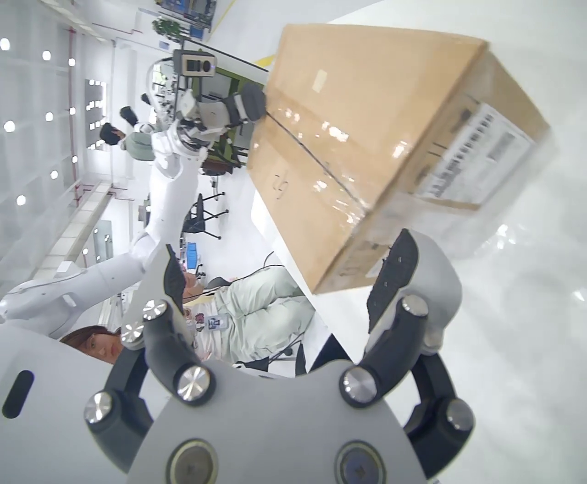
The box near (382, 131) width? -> 11.6 in
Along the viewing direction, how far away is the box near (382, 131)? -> 6.5 in
